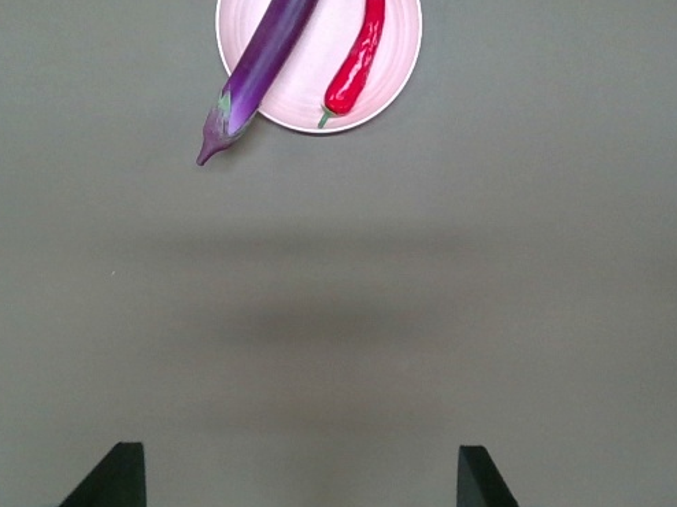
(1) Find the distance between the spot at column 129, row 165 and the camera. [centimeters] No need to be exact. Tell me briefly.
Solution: Approximately 56 centimeters.
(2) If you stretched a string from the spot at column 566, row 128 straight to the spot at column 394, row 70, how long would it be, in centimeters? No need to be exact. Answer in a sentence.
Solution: That's roughly 19 centimeters.
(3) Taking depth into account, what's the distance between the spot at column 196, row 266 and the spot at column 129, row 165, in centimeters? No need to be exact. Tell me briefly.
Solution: Approximately 13 centimeters.
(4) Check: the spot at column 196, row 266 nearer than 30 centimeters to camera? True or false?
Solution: false
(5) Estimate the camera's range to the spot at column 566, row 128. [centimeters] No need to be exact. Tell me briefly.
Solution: Around 56 centimeters.
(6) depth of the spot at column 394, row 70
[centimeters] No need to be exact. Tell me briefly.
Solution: Maybe 53 centimeters.
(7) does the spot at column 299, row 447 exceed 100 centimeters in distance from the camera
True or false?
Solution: false
